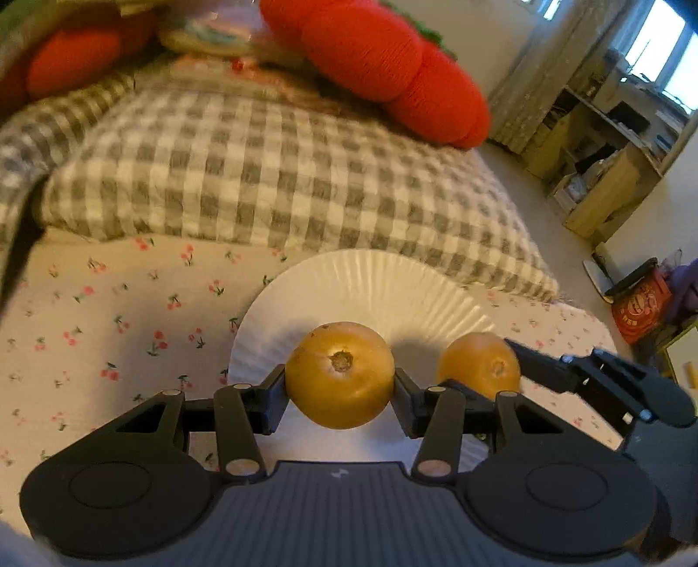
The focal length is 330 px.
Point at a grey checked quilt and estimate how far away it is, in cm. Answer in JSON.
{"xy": [278, 175], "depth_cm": 24.7}
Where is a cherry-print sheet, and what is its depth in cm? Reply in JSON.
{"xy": [108, 332], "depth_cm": 18.7}
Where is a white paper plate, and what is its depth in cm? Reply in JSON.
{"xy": [362, 284], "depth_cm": 23.8}
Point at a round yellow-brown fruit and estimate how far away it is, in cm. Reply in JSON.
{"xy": [340, 375], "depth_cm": 12.6}
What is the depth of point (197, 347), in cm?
20.6
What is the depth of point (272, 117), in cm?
27.7
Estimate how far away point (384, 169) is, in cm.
28.7
